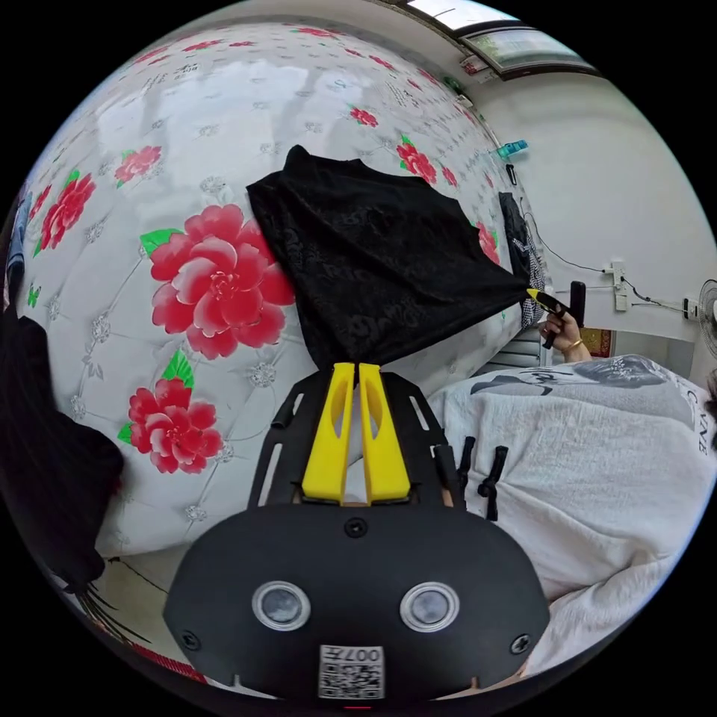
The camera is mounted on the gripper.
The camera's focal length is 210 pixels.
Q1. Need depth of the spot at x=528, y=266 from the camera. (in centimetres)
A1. 68.9 cm

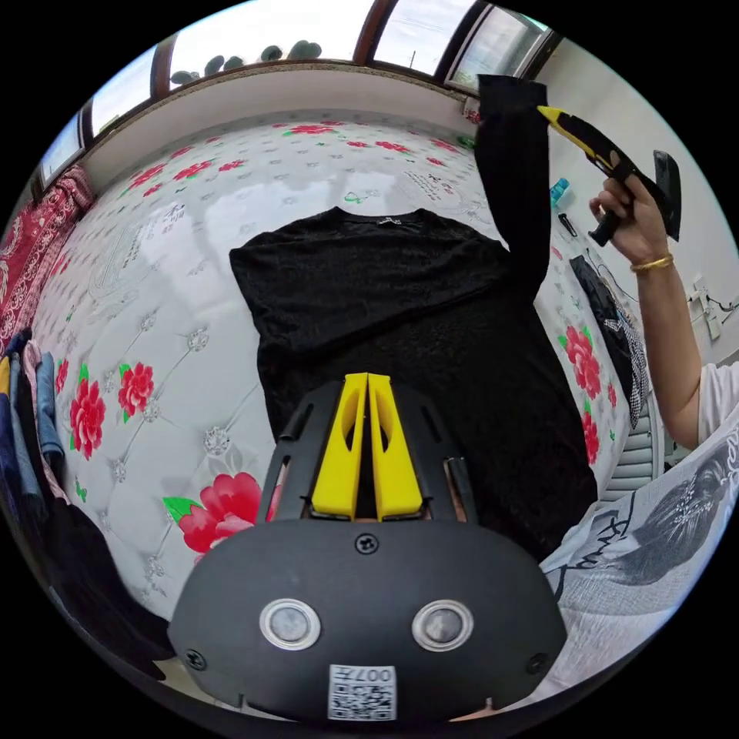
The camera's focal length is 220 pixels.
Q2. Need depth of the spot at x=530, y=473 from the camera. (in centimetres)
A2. 25.2 cm

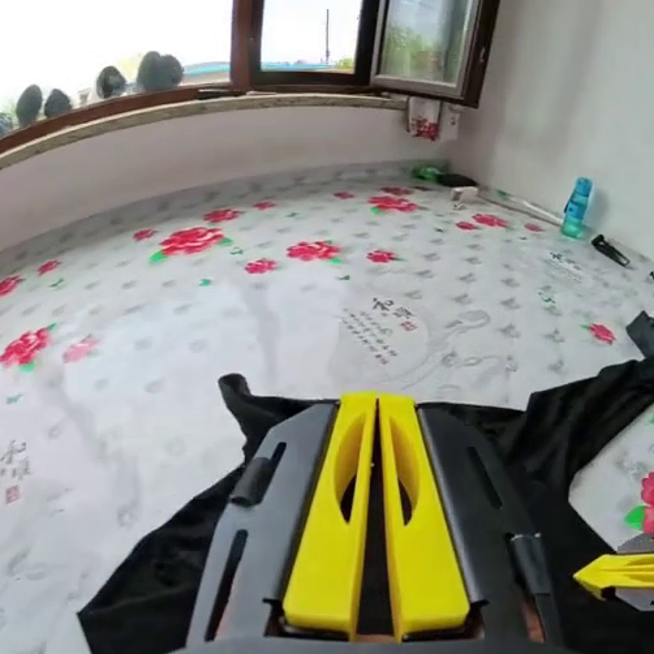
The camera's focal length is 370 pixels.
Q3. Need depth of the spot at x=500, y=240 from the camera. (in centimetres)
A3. 109.4 cm

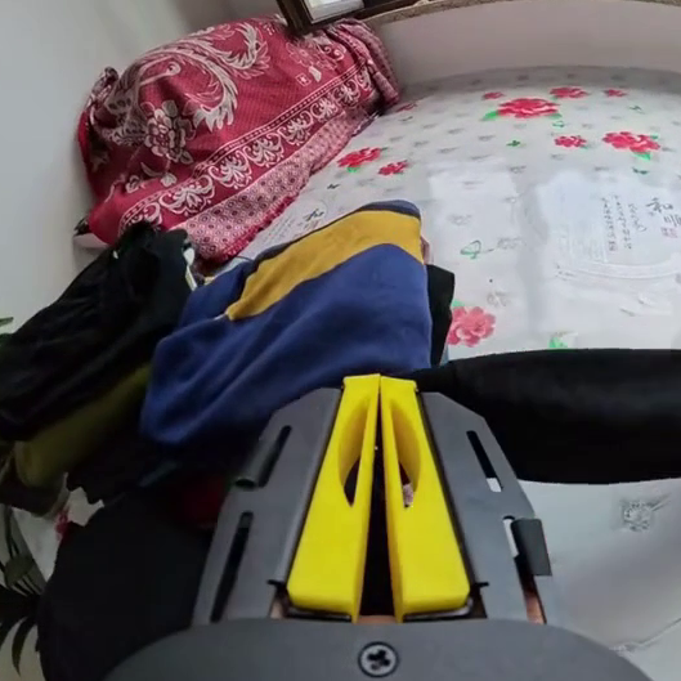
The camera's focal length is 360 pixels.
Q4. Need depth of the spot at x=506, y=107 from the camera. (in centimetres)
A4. 94.9 cm

